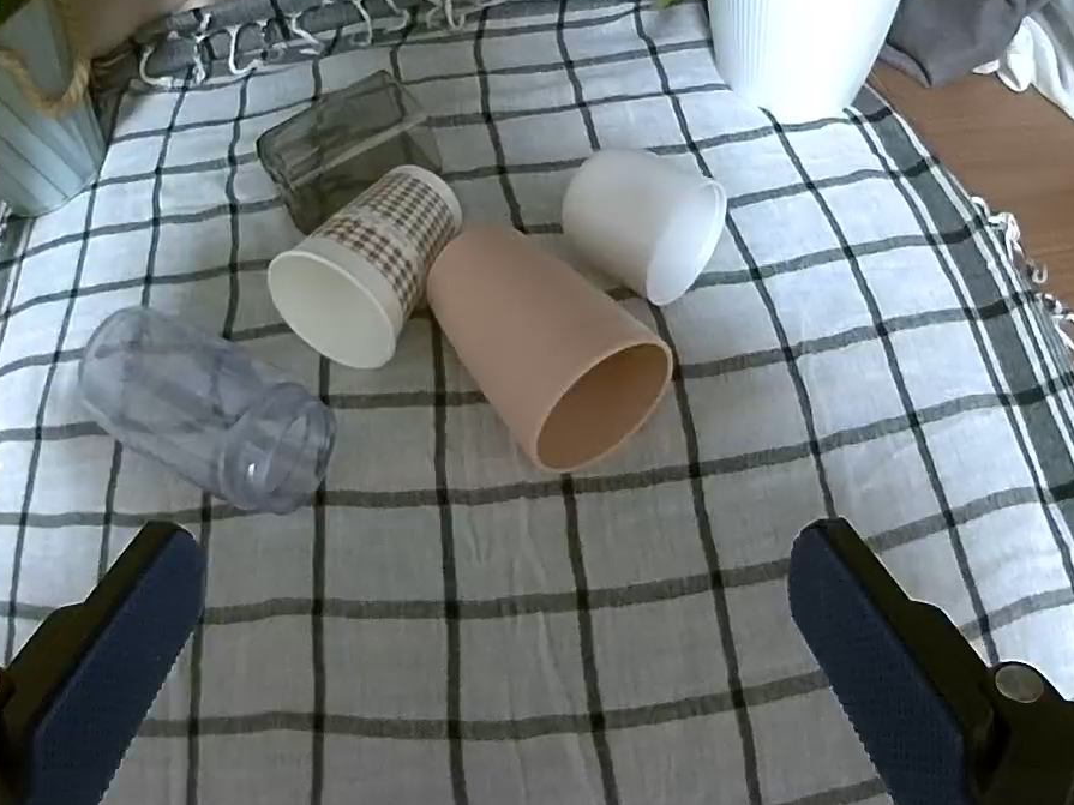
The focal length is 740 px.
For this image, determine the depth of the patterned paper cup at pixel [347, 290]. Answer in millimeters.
334mm
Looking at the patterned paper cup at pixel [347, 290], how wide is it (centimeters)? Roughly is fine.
6cm
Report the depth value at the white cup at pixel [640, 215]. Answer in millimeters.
341mm
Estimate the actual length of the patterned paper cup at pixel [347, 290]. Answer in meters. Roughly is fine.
0.11m
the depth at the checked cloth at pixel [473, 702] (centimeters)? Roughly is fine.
27cm
